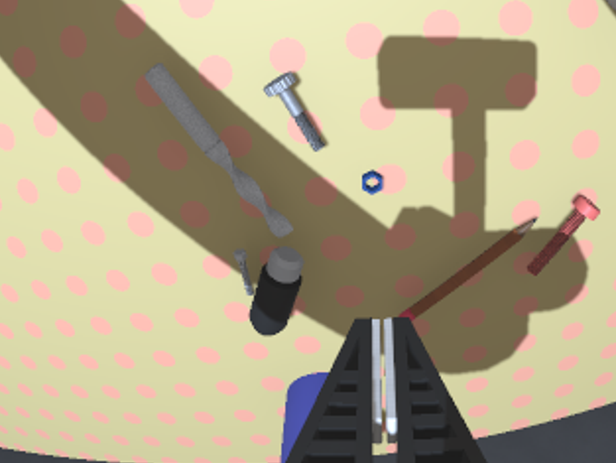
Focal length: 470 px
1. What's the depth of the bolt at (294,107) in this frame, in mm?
The camera is 198 mm from the bolt at (294,107).
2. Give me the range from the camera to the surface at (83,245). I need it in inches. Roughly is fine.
Its depth is about 10 in.
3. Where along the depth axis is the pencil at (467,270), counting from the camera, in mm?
About 243 mm from the camera.
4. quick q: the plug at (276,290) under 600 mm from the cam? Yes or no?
yes
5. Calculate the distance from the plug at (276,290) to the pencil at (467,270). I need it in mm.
About 101 mm apart.
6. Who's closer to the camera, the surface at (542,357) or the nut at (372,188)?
It's the nut at (372,188).
